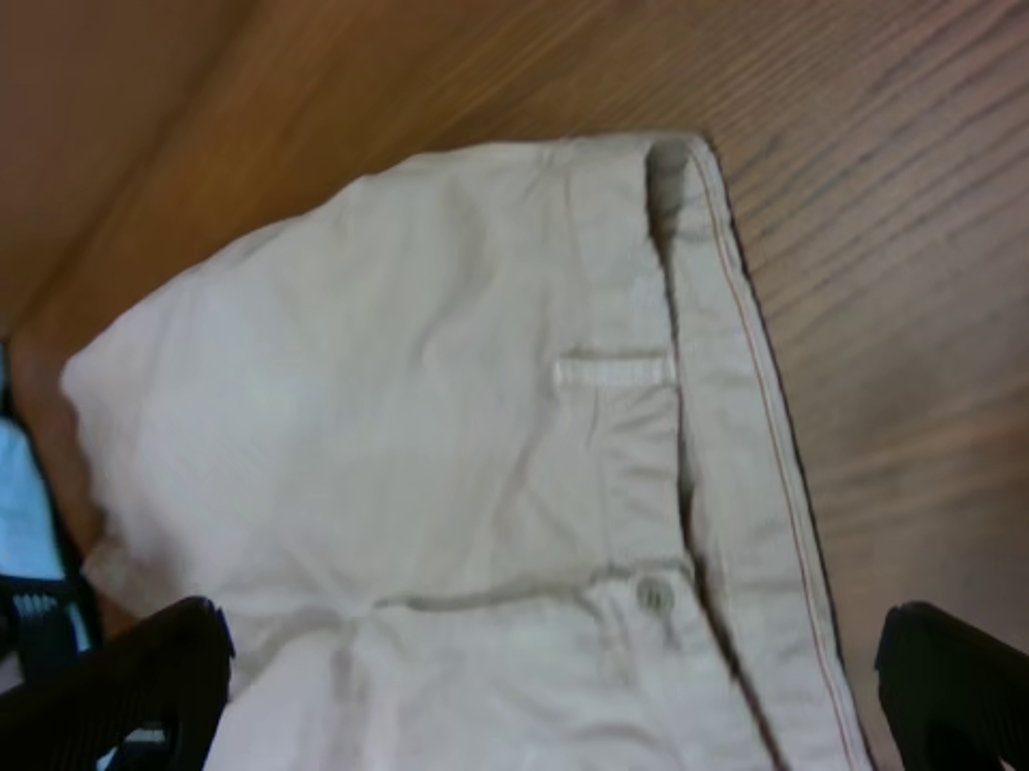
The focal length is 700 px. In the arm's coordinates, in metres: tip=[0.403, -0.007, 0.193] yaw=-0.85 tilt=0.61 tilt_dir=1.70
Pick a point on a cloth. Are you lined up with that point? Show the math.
Cloth: at (438, 437)
Where the gripper would land if lowered straight down: (818, 427)
Offset right in the picture ≈ -0.192 m
Offset up in the picture ≈ -0.024 m
Picture right, in the arm's axes = (cos(yaw), sin(yaw)) = (cos(-0.85), sin(-0.85)) = (0.660, -0.751)
Picture up, in the arm's axes = (-sin(yaw), cos(yaw)) = (0.751, 0.660)
Move = offset right × picture right + offset up × picture up = -0.192 × (0.660, -0.751) + (-0.024) × (0.751, 0.660) = (-0.145, 0.128) m
New position = tip + move = (0.403, -0.007) + (-0.145, 0.128) = (0.258, 0.121) m
Distance to move = √((-0.145)² + 0.128²) = 0.193 m
Lined up (within 0.02 m)? 0.193 ≥ 0.02, so no
